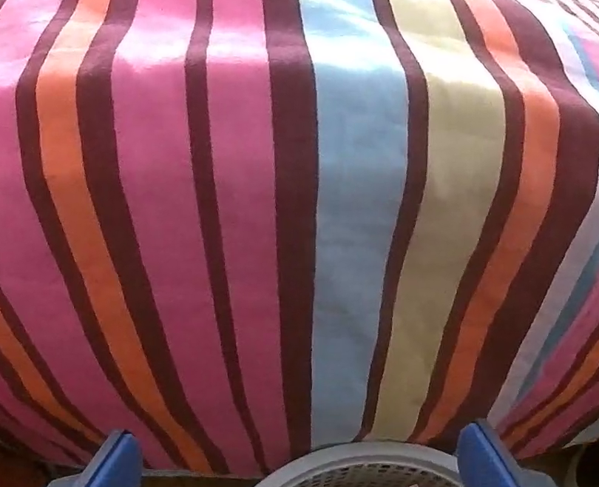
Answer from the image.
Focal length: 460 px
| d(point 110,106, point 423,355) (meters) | 0.179 |
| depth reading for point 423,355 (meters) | 0.218 |
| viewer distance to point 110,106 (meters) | 0.141 |
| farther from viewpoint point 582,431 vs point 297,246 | point 582,431 |
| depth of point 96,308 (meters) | 0.182 |
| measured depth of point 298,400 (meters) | 0.235 |
